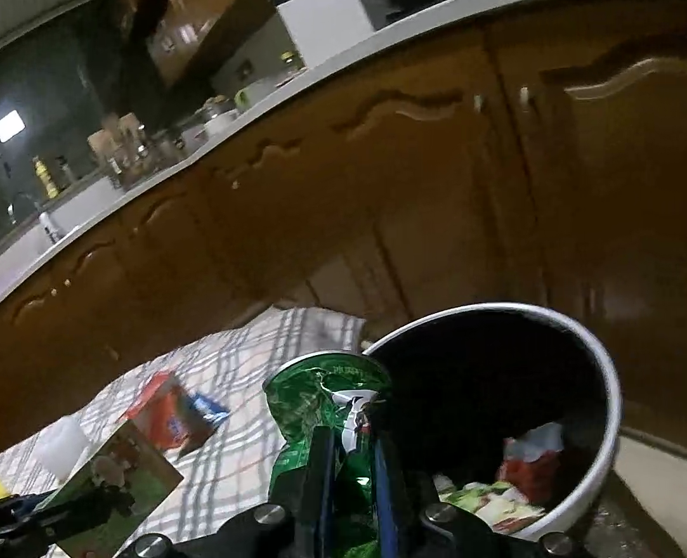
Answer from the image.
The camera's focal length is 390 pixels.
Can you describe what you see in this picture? A gripper holds a crumpled green can beside an open round bin, with litter on a checked cloth and brown wooden kitchen cabinets behind.
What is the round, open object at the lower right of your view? A trash bin
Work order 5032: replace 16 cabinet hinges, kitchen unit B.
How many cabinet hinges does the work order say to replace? 16 hinges
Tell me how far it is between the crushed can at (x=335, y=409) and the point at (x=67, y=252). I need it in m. 1.561 meters
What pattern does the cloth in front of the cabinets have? It has a checked pattern of dark lines on a pale background.
